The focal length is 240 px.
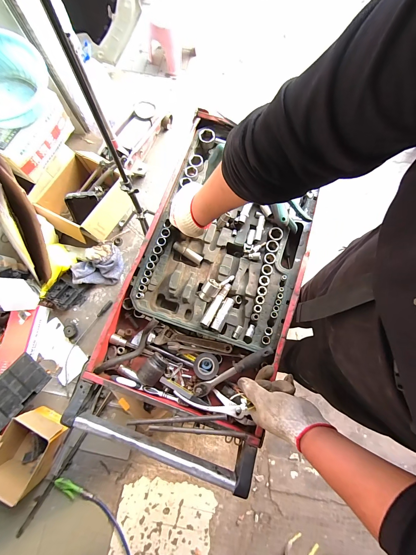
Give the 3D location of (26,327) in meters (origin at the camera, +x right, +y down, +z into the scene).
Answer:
(-0.922, 0.253, 1.243)

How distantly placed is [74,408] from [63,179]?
1187 millimetres

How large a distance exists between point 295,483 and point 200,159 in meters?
1.421

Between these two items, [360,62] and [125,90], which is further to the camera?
[125,90]

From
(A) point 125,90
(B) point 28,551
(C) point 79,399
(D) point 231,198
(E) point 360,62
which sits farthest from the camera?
(A) point 125,90

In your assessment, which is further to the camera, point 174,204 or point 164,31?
point 164,31

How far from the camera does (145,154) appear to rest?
1.454m

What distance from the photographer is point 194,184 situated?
542mm

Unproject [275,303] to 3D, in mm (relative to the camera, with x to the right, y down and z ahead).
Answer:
(154, 58, 556)

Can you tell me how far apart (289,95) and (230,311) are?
1.361ft

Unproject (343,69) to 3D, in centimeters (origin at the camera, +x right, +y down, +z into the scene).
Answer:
(11.1, -17.0, 20.0)

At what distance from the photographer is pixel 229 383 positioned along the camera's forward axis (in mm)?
556

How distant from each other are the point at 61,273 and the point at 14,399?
59.3cm

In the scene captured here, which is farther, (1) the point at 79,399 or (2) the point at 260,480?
(2) the point at 260,480

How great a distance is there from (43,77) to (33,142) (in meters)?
0.262

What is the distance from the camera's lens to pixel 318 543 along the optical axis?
3.566ft

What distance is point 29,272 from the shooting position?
1293 millimetres

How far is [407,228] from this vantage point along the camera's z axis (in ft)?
0.677

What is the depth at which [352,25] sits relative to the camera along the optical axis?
20.1 cm

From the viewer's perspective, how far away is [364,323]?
281 mm

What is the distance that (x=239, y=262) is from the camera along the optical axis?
0.610 m

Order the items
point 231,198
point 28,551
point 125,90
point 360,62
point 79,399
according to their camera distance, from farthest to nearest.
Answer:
point 125,90 → point 28,551 → point 79,399 → point 231,198 → point 360,62

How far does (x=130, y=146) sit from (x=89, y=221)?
0.510 metres
